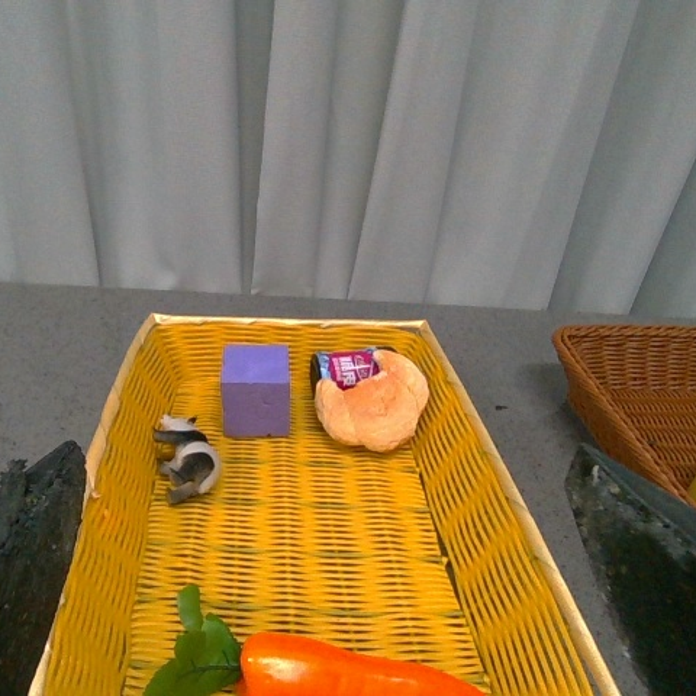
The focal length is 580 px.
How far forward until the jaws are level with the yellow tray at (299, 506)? 244 mm
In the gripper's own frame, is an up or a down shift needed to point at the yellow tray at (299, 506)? down
